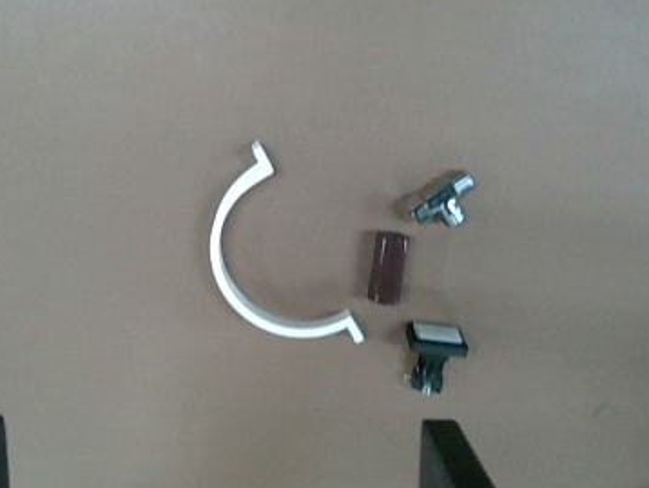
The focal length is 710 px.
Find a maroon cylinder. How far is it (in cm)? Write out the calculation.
Position in the image: (390, 247)
Endpoints: (382, 304), (393, 232)
Span in pixels = sqrt((393 - 382)^2 + (304 - 232)^2) = 73 px
Real span: about 6.4 cm
Distance = focal length * real span / span in pixels = 710 * 6.4 / 73 = 62.2 cm
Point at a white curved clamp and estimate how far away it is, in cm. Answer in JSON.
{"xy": [261, 320], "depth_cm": 63.1}
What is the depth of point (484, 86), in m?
0.611
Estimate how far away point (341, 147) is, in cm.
62.3
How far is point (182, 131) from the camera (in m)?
0.622
